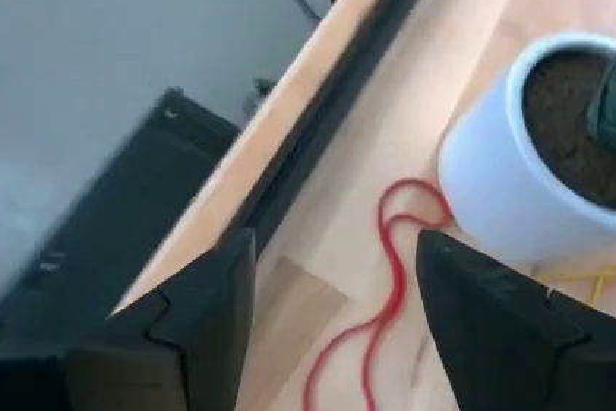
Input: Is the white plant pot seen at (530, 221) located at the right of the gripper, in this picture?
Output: Yes
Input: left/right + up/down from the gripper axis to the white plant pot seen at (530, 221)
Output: 3.8 inches to the right, 1.6 inches down
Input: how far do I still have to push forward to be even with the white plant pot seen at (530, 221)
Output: 3.8 inches
